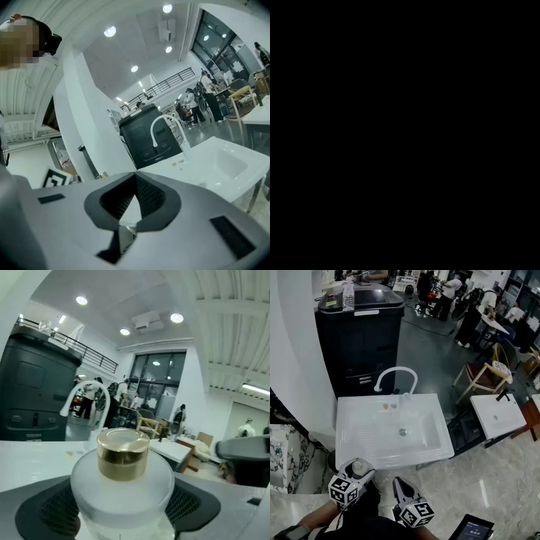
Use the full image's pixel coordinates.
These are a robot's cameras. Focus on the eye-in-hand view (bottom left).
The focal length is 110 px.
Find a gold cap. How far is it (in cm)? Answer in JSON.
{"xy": [123, 453], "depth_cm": 6.4}
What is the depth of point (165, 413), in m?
4.919
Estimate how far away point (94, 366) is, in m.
5.495
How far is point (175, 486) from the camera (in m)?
0.079
